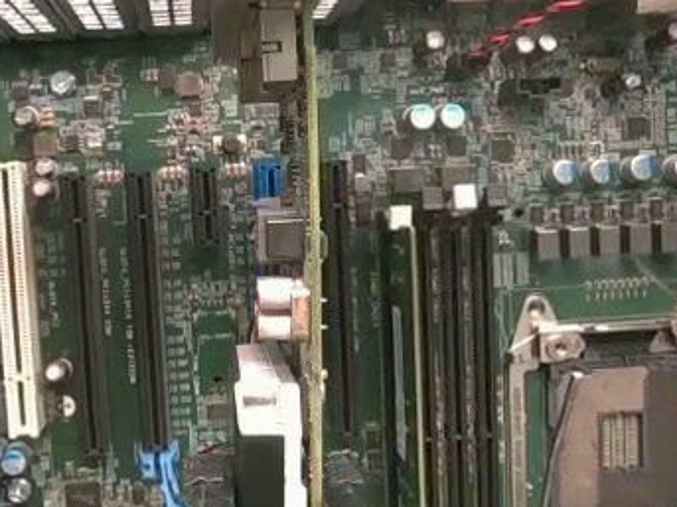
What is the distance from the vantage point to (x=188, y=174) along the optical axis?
0.240 m

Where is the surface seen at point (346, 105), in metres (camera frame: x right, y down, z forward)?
(0.002, -0.048, 0.255)

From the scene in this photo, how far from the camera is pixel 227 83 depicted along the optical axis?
248 millimetres

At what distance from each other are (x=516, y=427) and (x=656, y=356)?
5.3 centimetres

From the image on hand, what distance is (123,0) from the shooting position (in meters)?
0.197

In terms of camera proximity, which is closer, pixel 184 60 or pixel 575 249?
pixel 184 60

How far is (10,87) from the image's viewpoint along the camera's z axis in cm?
23.5

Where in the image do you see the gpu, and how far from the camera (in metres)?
(269, 433), 0.127 metres

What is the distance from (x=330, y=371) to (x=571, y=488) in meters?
0.092

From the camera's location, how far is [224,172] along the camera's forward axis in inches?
9.82

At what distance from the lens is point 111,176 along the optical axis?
243mm

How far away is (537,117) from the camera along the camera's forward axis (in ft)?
0.877

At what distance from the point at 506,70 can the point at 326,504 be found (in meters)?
0.177

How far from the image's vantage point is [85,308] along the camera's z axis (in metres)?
0.237

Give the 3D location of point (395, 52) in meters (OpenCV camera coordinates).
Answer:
(0.018, -0.066, 0.257)

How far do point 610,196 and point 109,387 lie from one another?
178 millimetres

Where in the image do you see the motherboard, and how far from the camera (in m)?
[188, 158], 0.247 m

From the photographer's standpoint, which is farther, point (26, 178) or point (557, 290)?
point (557, 290)

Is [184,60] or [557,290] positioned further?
[557,290]
